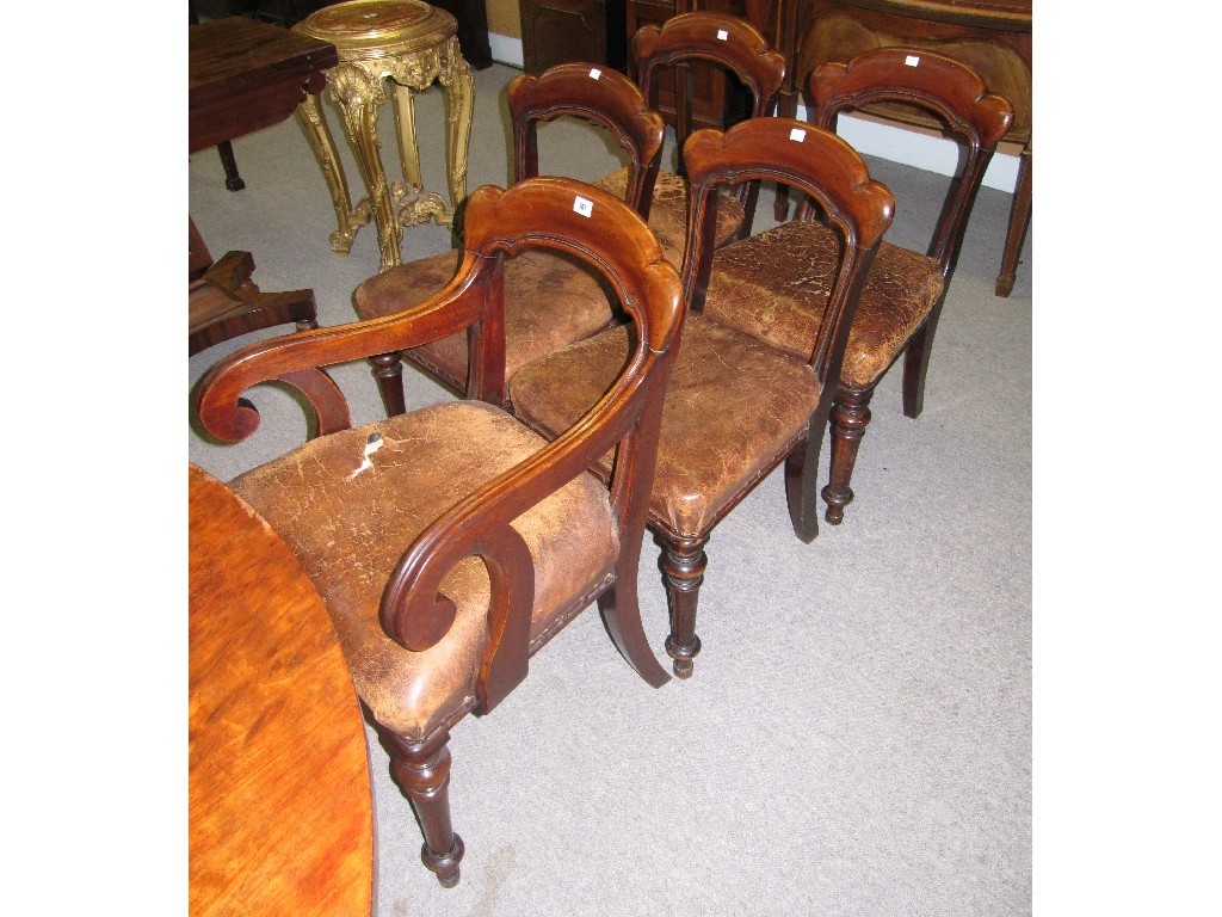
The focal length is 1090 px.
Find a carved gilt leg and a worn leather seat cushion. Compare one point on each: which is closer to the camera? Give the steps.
Carved gilt leg: at (368, 152), depth: about 279.3 cm
Worn leather seat cushion: at (396, 515), depth: about 143.2 cm
Compare the depths: 143.2 < 279.3
Answer: worn leather seat cushion
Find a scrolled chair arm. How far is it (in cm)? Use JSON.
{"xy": [329, 351], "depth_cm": 143.0}
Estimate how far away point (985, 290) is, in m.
2.882
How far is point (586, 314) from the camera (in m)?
1.993
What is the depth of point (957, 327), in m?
2.731
